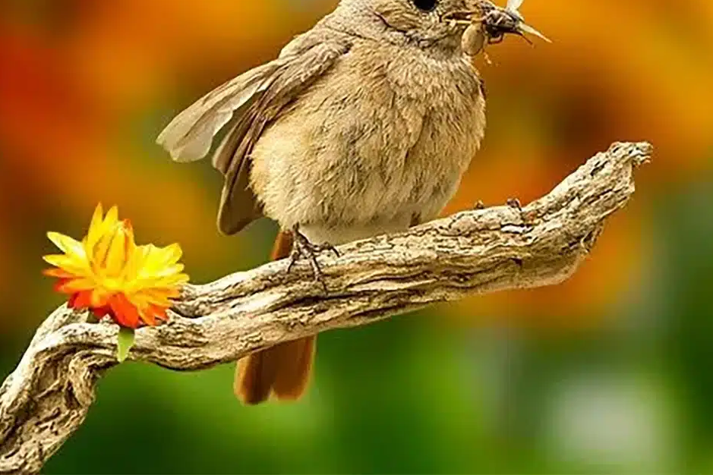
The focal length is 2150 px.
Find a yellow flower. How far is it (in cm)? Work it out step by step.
Pixel: (116, 272)
Edge pixels: (47, 236), (178, 295)
Size in pixels = √((178 − 47)² + (295 − 236)²) = 144 px
Real size ≈ 3.4 cm
Distance from the camera = focal length × real size / size in pixels = 2150 × 3.4 / 144 = 50.8 cm
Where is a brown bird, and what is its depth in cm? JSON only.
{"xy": [352, 124], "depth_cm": 56.5}
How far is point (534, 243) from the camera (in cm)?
54.3
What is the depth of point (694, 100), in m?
0.77
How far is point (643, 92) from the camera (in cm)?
76.6
